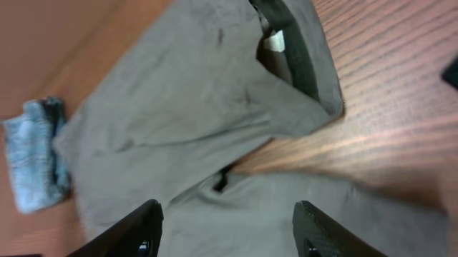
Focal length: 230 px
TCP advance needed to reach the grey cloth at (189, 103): 24 centimetres
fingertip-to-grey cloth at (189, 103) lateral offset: left by 5 centimetres
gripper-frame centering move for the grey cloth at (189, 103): left by 5 centimetres, then down by 4 centimetres
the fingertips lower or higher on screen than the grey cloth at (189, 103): lower
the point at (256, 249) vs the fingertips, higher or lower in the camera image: lower
